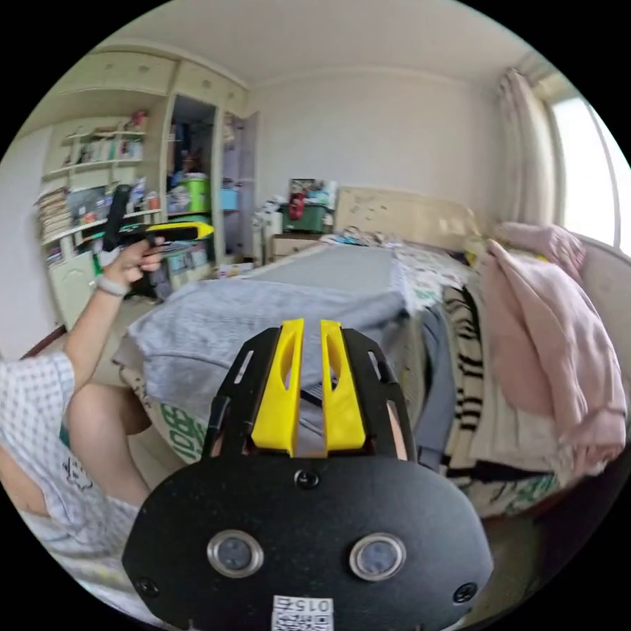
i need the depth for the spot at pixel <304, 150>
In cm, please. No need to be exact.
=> 199 centimetres
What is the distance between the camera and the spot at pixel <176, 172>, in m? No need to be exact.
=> 1.50 metres
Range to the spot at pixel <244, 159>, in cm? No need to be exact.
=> 216 centimetres
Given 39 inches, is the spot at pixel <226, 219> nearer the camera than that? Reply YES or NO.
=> NO
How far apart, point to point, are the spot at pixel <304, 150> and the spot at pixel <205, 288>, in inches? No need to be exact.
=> 99 inches
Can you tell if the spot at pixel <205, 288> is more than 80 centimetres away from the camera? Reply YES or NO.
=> NO
